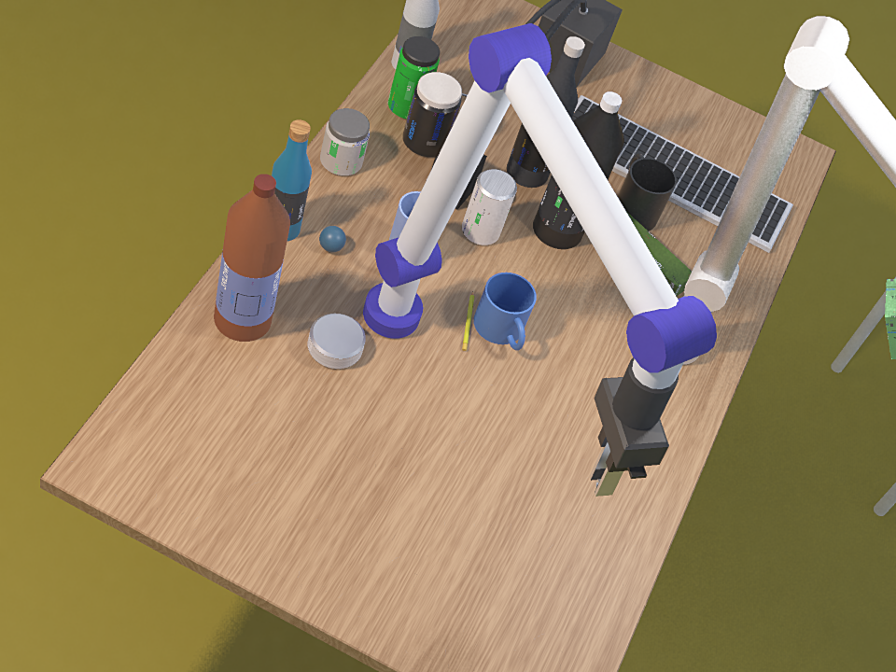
1. For the jar near (x=432, y=113) and the surface at (x=821, y=637), whose distance to the camera is larger? Answer in a sentence.
Of the jar near (x=432, y=113) and the surface at (x=821, y=637), the more distant from the viewpoint is the surface at (x=821, y=637).
2. How far does the camera sit from the mug near (x=505, y=309)? Answer in a sentence.
From the viewpoint of this photo, the mug near (x=505, y=309) is 2.31 metres away.
3. What is the depth value of the can near (x=489, y=206)? Answer in a sentence.
The camera sees the can near (x=489, y=206) at a depth of 2.30 metres.
4. Identify whichever of the surface at (x=558, y=189) and the surface at (x=756, y=590) lies farther from the camera. Answer in a sentence.
Of the surface at (x=558, y=189) and the surface at (x=756, y=590), the one with the larger depth is the surface at (x=756, y=590).
